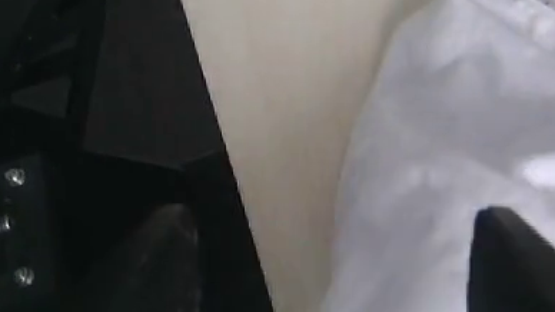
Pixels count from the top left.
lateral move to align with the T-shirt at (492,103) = 8 cm right
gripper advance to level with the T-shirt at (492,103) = 20 cm
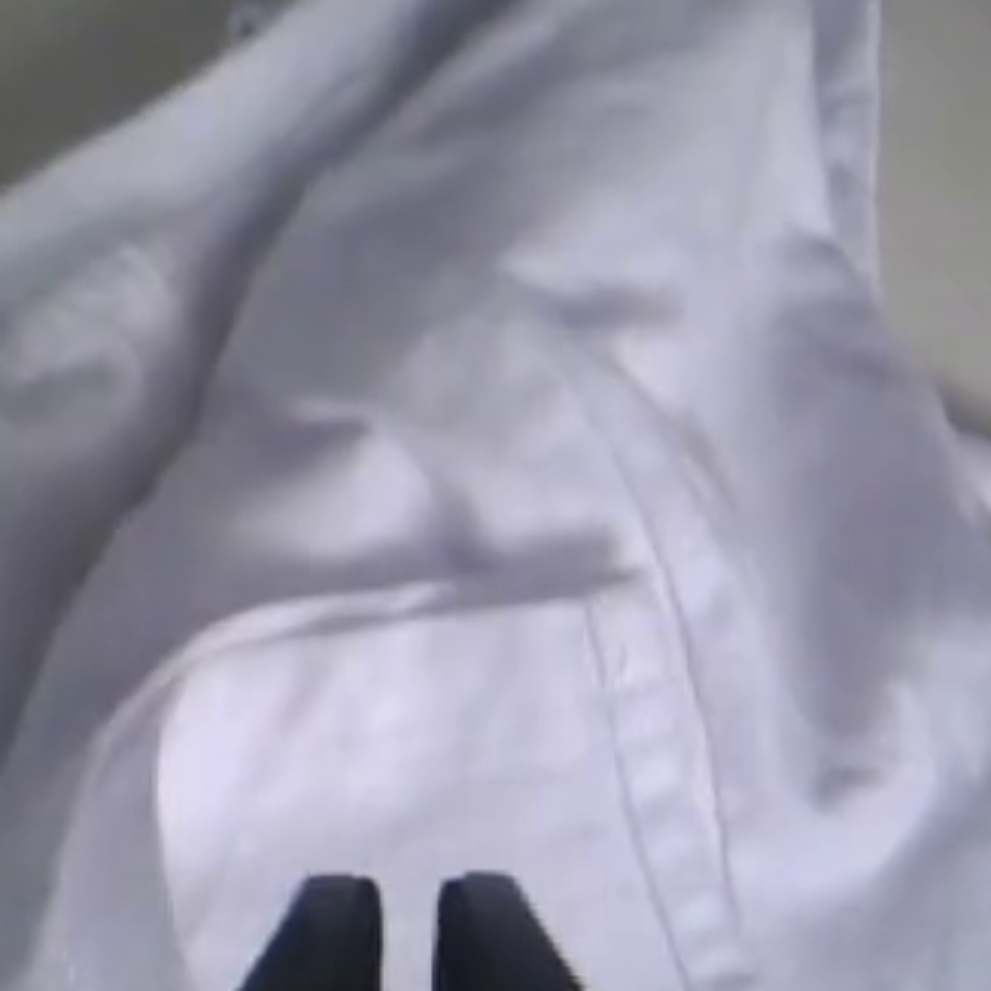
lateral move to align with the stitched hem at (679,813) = 4 cm right
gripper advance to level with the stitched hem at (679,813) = 8 cm
